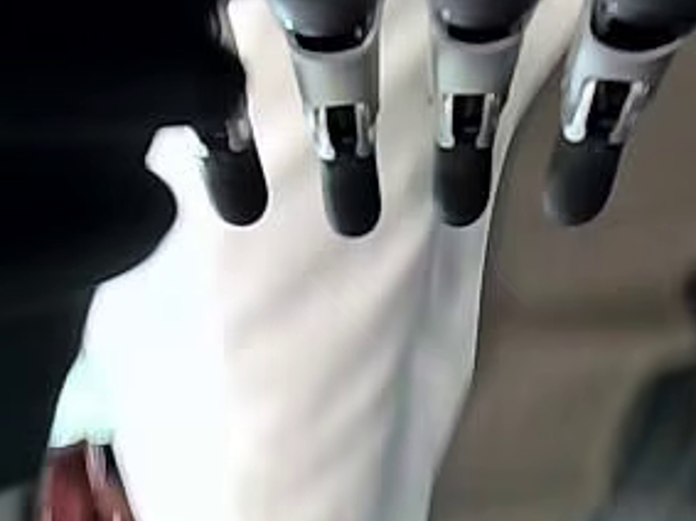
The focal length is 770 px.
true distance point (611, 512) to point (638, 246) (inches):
25
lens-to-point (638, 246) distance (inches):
20
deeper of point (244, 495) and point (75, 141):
point (244, 495)
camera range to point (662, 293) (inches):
21
